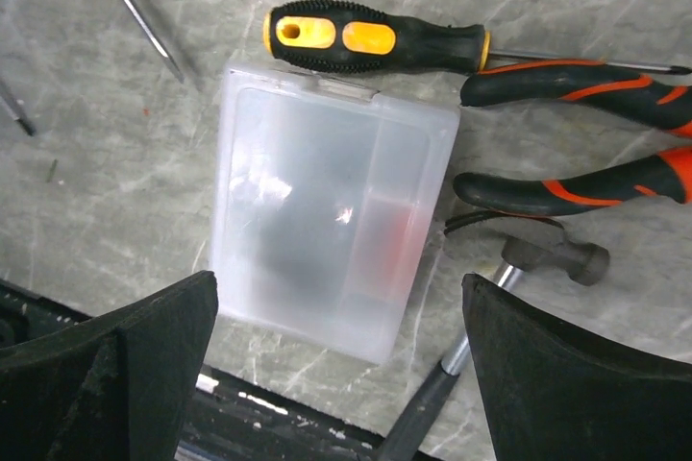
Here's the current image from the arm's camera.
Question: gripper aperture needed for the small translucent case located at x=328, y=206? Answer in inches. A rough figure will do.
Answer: 3 in

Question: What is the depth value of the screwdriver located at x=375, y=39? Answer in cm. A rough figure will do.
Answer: 15 cm

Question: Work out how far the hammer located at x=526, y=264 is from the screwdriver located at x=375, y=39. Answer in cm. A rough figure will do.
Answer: 11 cm

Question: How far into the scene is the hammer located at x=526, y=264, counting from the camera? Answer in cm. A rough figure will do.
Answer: 17 cm

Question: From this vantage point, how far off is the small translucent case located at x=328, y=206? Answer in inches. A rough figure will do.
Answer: 6 in

